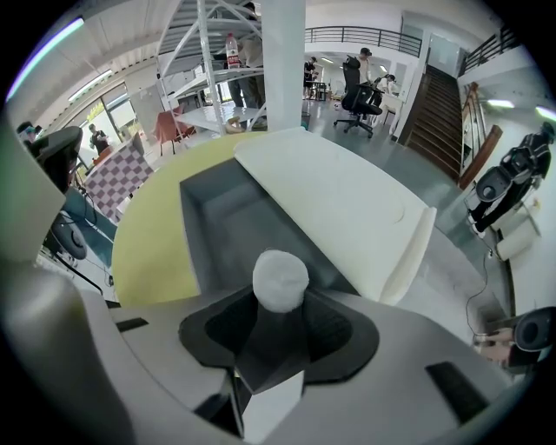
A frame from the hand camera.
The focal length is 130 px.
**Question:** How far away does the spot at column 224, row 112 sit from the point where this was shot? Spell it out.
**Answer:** One hundred twenty-three centimetres.

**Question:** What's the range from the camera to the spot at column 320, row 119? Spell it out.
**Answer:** Two hundred thirteen centimetres.

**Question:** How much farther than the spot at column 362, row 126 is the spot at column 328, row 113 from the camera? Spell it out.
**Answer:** Eighty-five centimetres.

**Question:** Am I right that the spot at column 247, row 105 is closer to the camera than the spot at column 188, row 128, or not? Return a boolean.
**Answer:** True

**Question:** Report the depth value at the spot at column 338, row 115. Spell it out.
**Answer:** Two hundred forty-one centimetres.

